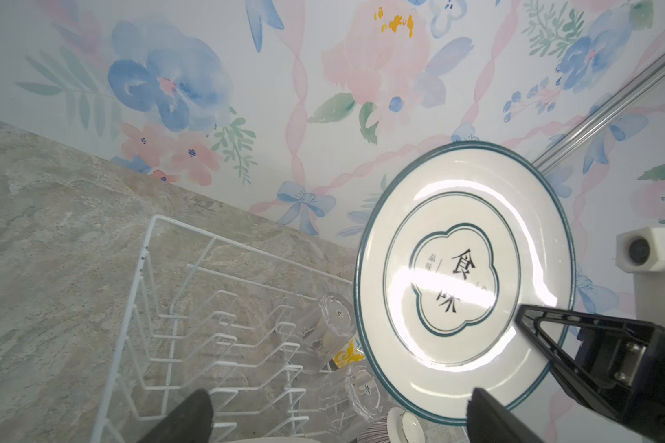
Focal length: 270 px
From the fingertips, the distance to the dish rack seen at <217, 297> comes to 358 mm.
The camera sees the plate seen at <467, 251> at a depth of 197 mm.
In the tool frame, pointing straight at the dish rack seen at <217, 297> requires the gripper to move down.
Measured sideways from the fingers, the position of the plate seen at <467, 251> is 94 mm right.
